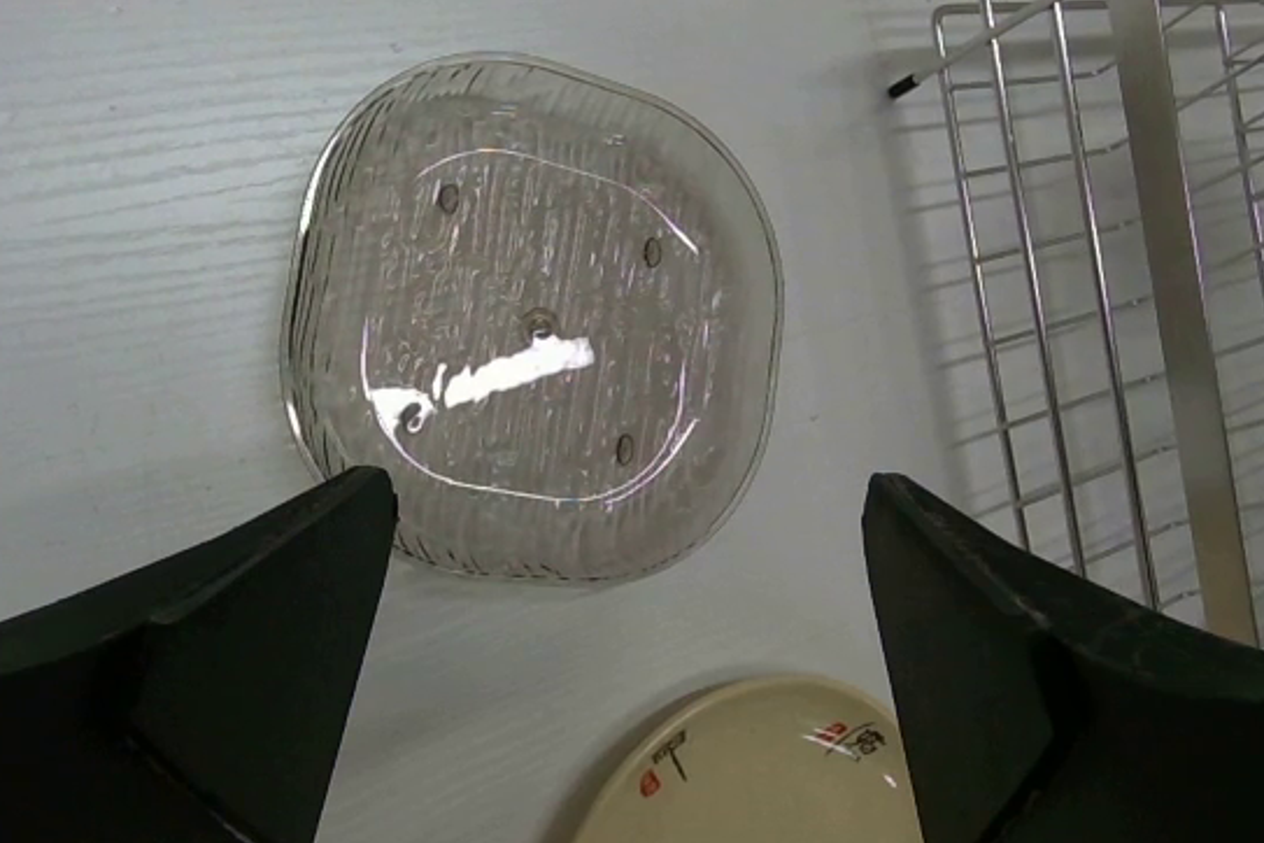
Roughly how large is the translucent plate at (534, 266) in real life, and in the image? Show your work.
True span ≈ 14.6 cm
Opposite edges: (501, 575), (565, 67)
Span in the image = √((565 − 501)² + (575 − 67)²) = 512 px
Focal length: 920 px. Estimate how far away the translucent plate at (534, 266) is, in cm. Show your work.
Depth = focal length × true span / span in the image = 920 × 14.6 / 512 = 26.2 cm
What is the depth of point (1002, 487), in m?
0.360
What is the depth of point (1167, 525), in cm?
39.6
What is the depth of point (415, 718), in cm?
25.3
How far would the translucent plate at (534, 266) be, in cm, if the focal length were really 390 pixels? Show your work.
Depth = focal length × true span / span in the image = 390 × 14.6 / 512 = 11.1 cm
